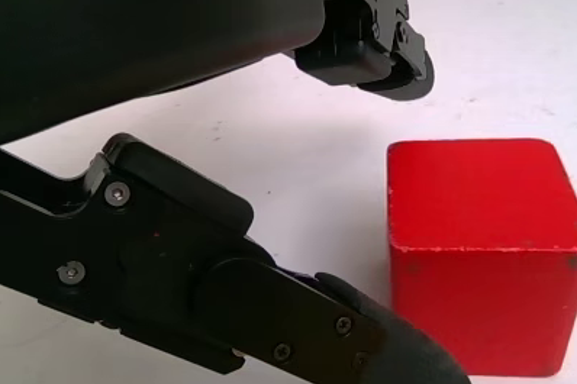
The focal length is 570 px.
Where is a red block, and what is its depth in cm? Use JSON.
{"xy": [489, 232], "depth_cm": 14.3}
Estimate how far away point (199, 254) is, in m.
0.090
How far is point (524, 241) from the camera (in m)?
0.139
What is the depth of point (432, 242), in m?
0.142
